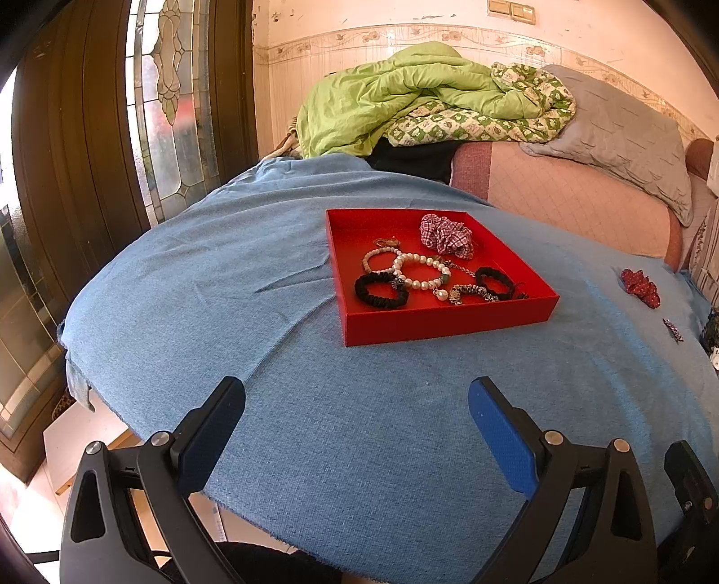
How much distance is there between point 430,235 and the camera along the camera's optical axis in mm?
367

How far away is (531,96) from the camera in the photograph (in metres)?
0.453

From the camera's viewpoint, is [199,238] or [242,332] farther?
[199,238]

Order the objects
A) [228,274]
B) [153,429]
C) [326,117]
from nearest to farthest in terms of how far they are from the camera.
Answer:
[153,429], [228,274], [326,117]

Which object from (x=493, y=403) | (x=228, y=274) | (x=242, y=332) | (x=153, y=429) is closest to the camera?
(x=493, y=403)

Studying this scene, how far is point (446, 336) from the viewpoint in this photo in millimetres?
247

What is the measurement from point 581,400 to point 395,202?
46.9 centimetres

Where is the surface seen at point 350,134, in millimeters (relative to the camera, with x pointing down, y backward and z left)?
(-453, -657, 19)

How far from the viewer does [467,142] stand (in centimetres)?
61.8

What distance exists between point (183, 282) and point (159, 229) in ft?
0.739

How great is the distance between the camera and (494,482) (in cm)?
13.7

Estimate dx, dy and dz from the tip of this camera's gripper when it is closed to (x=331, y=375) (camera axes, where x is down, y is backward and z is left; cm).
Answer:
(2.4, -7.9, 2.0)

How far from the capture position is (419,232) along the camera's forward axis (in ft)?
1.390

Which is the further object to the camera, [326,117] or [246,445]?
[326,117]

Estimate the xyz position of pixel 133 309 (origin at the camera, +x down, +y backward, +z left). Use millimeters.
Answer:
(11, -258, 276)

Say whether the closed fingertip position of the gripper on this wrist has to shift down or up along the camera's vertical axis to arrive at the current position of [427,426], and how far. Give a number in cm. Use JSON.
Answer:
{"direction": "down", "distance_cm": 5.3}

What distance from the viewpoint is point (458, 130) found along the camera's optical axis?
1.929 ft

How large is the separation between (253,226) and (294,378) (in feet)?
1.010

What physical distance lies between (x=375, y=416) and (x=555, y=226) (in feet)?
2.093

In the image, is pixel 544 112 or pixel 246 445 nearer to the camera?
pixel 246 445

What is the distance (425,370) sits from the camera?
0.705 ft

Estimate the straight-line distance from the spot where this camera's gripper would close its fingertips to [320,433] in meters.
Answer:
0.074

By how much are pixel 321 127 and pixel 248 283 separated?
608mm

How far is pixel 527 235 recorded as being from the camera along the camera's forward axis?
462 millimetres

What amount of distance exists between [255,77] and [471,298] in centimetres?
126.6

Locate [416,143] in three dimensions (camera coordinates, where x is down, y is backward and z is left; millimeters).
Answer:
(-433, -661, -161)

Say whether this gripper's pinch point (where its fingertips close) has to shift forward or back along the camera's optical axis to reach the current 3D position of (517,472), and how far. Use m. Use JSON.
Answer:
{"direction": "back", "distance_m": 0.070}
